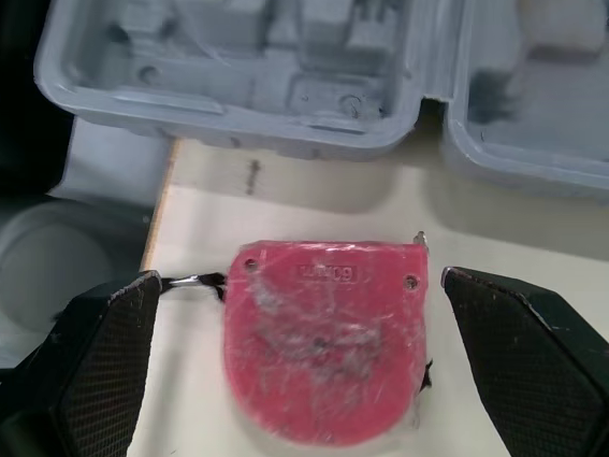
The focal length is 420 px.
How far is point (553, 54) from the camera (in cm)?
12.4
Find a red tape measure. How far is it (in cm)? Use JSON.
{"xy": [324, 340], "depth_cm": 11.6}
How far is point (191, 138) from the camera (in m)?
0.135
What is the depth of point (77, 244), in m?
0.234
